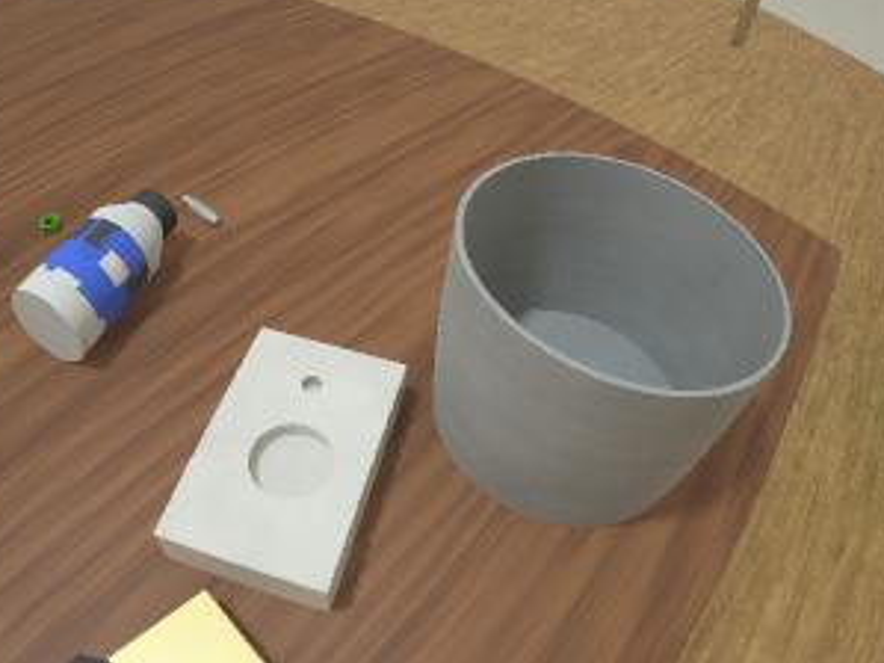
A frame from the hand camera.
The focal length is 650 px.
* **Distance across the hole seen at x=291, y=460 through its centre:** 1.4 inches
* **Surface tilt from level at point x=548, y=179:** 90 degrees
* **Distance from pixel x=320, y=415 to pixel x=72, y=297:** 5.1 inches
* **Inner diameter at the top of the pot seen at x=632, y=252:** 5.1 inches
